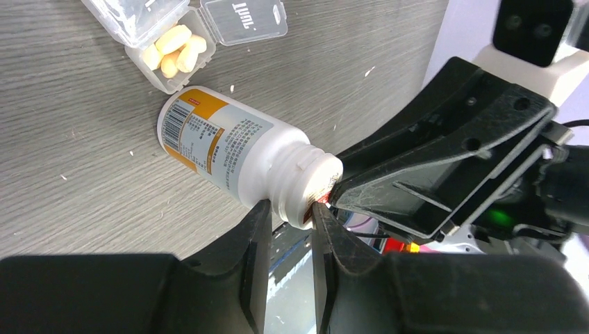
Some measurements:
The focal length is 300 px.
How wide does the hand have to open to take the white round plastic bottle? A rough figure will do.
2 inches
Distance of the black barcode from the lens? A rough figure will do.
7 inches
